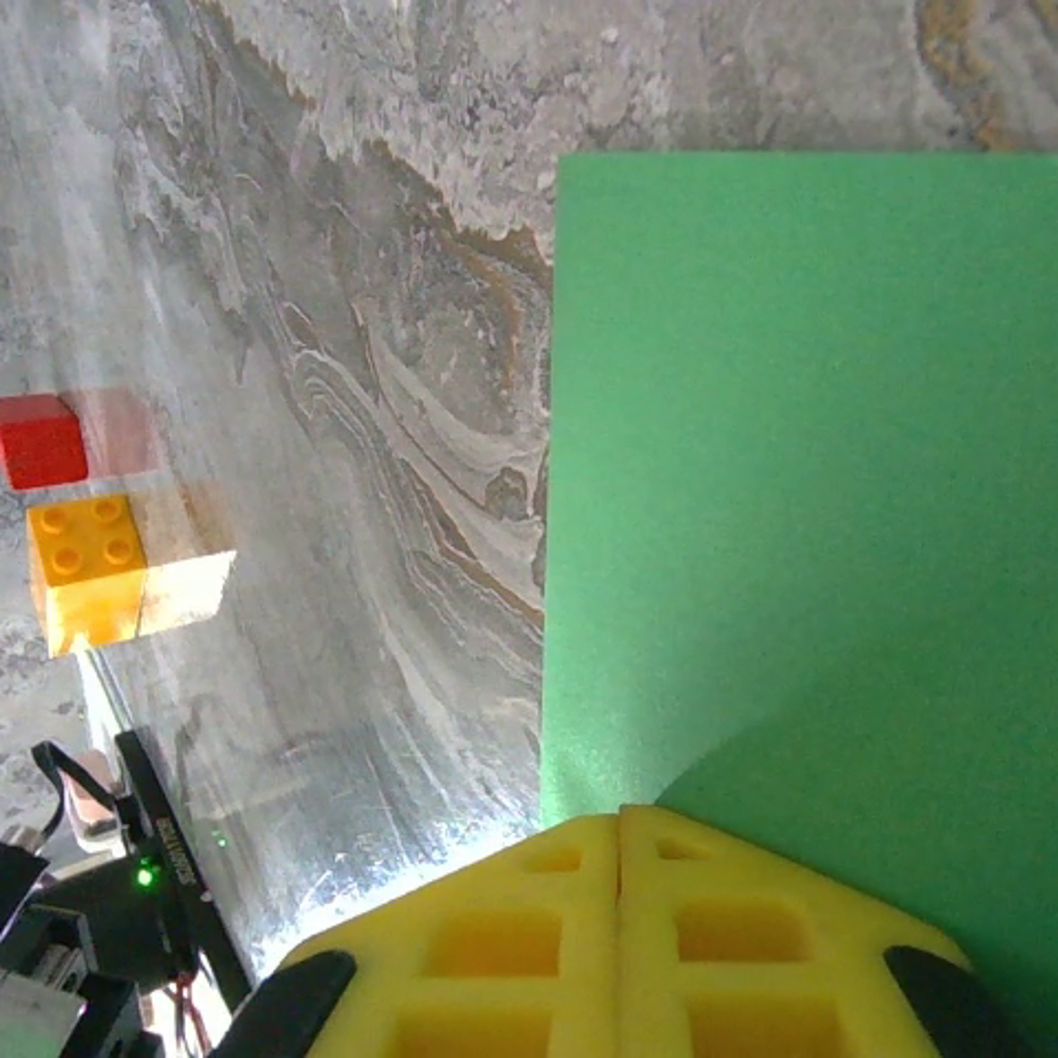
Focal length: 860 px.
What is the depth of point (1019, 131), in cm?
5.1
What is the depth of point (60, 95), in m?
0.268
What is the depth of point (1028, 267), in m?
0.051
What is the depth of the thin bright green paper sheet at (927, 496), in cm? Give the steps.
True size ≈ 5.6 cm
Endpoints: (927, 157), (927, 918)
Apparent size = 918 − 157 = 761 px
Distance = focal length × true size ÷ apparent size = 860 × 5.6 ÷ 761 = 6.3 cm
